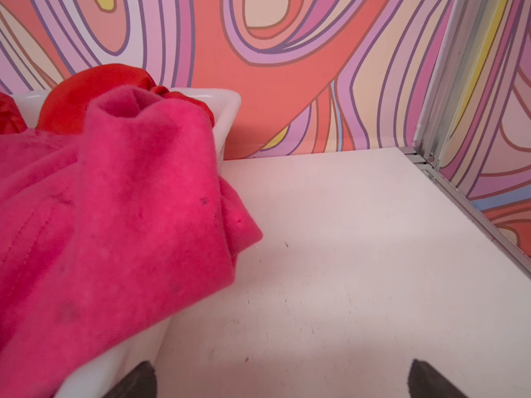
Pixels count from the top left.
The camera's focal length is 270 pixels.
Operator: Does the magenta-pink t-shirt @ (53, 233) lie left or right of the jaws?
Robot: left
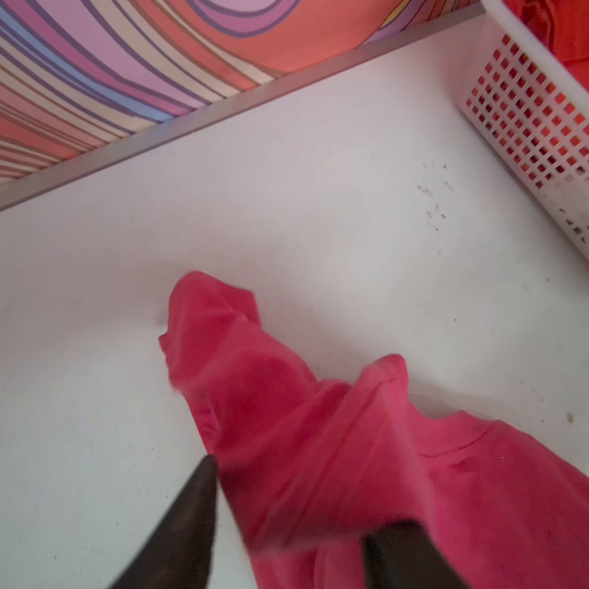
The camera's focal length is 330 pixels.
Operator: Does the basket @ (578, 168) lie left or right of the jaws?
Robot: right
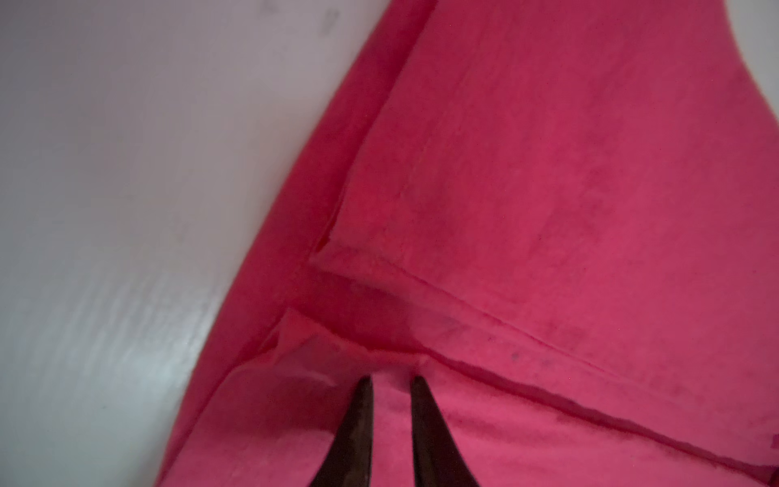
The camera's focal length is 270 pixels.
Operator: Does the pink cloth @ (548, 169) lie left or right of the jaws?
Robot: right
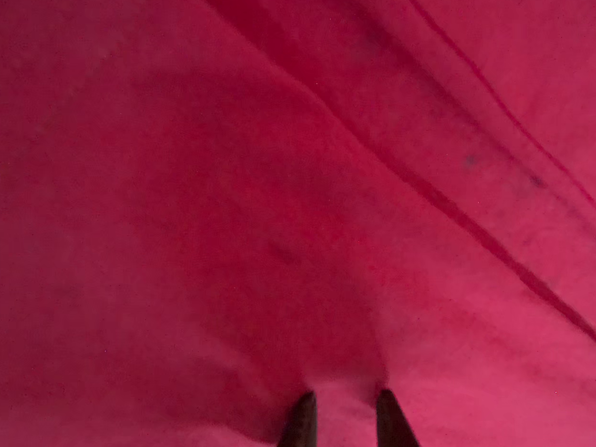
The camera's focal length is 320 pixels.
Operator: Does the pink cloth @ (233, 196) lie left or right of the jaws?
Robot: left
